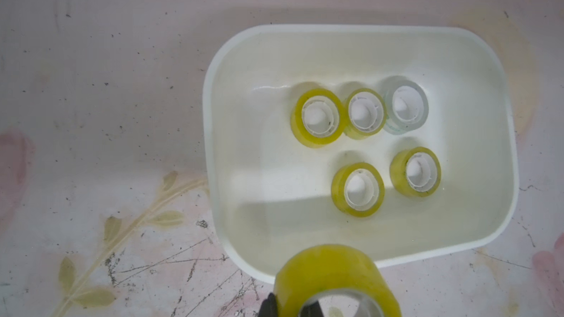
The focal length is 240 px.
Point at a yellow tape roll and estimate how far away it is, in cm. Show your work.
Position in the image: (357, 188)
Endpoints: (331, 189), (384, 189)
Span in pixels = 384 - 331 = 53 px
Actual span ≈ 5.0 cm
Distance from the camera = focal length * actual span / span in pixels = 240 * 5.0 / 53 = 22.6 cm
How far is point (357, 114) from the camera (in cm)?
24.2
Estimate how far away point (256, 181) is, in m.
0.220
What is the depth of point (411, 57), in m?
0.222
